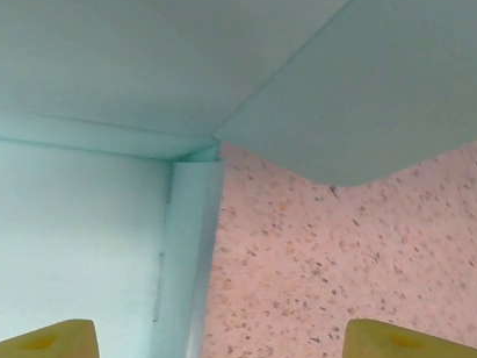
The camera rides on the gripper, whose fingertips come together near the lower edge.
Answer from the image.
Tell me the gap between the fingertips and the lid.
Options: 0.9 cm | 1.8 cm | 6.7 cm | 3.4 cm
6.7 cm
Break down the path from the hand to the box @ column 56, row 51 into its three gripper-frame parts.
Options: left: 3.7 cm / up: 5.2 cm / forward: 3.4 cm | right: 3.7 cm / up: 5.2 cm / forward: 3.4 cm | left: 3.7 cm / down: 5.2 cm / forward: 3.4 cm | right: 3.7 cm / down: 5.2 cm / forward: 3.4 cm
left: 3.7 cm / up: 5.2 cm / forward: 3.4 cm
